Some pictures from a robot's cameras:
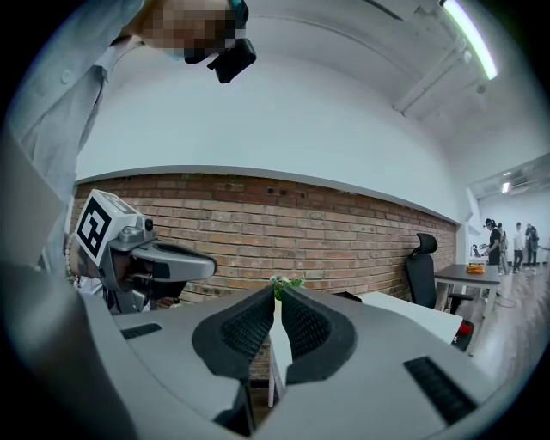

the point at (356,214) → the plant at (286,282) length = 66.0 cm
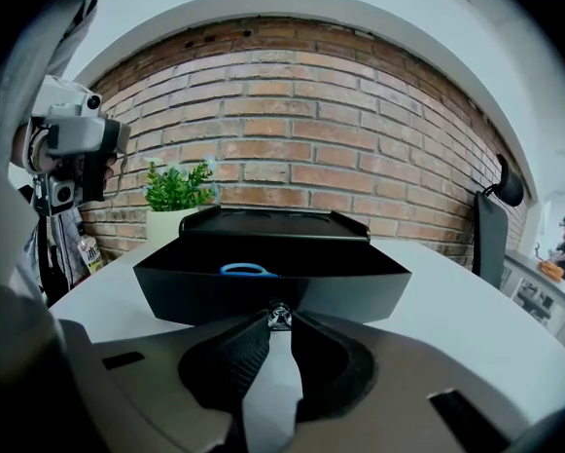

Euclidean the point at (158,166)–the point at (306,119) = 45.3 cm
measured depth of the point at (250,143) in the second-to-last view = 62.9 cm
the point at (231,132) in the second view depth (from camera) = 34.8 cm
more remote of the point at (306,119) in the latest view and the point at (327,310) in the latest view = the point at (306,119) in the latest view
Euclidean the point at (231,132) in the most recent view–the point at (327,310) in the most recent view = 43.6 cm
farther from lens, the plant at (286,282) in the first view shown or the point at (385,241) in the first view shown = the point at (385,241) in the first view shown
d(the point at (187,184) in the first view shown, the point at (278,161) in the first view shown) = 56.7 cm
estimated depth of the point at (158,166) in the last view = 36.1 cm
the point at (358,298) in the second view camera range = 12.2 cm
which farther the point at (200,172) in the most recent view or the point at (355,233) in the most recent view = the point at (200,172) in the most recent view
